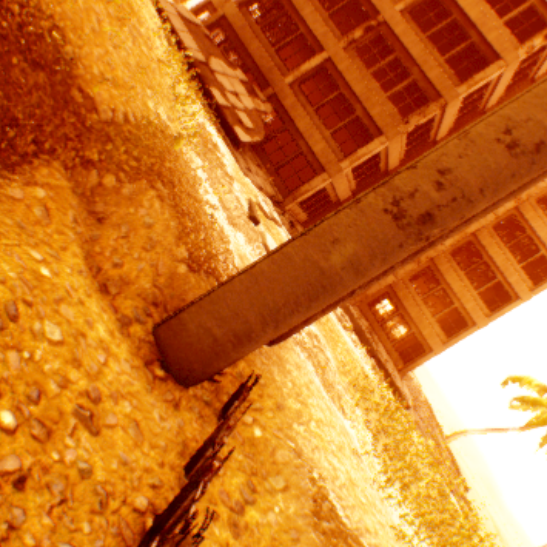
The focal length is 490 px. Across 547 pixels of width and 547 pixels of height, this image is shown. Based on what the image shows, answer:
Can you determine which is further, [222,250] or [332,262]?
[222,250]

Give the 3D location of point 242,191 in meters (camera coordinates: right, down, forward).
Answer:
(-0.94, -2.64, 15.48)

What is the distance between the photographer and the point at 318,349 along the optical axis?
1383cm

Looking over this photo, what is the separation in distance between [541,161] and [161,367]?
6.83 m

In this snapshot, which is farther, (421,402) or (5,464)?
(421,402)

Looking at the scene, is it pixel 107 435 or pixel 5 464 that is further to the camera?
pixel 107 435

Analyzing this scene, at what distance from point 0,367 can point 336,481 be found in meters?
6.56

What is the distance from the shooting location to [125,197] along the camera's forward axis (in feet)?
29.4

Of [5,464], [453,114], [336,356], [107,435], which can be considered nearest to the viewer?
[5,464]

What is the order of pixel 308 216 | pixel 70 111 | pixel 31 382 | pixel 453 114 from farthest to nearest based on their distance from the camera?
pixel 308 216, pixel 453 114, pixel 70 111, pixel 31 382

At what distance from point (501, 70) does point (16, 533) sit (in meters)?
22.7

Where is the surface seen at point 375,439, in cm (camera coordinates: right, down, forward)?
(281, 445, 1378)

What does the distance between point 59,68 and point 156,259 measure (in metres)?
3.60

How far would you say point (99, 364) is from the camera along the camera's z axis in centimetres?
674

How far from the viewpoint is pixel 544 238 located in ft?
93.7

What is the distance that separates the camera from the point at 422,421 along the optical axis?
81.1 feet

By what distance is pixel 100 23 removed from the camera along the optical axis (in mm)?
8881

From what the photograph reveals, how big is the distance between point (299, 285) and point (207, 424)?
9.12 feet

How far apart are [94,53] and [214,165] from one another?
6213 mm

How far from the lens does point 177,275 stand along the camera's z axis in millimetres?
9657

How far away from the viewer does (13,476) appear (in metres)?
4.80

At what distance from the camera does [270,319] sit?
7.88 meters

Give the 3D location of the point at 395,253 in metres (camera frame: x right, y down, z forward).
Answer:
(1.92, -0.34, 7.62)
